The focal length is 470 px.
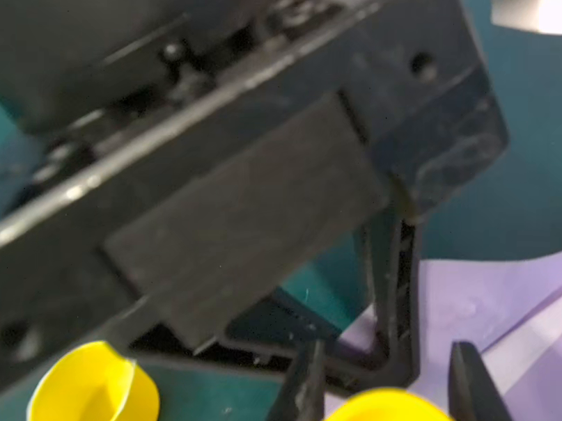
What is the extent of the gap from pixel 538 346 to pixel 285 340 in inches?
3.84

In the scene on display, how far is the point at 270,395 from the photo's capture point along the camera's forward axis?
0.556 feet

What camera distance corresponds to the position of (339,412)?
0.232ft

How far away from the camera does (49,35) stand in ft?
0.219

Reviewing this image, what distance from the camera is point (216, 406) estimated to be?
17.1 centimetres

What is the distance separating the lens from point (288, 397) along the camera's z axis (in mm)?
94

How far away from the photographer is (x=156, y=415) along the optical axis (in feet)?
0.565

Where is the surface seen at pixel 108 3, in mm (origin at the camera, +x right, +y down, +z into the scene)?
(-23, -26, 64)

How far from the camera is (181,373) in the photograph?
179 millimetres

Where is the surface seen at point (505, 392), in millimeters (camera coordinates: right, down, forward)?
(73, 54, 153)

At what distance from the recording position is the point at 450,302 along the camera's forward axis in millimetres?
138

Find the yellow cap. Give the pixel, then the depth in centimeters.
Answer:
(94, 408), 17.6 centimeters
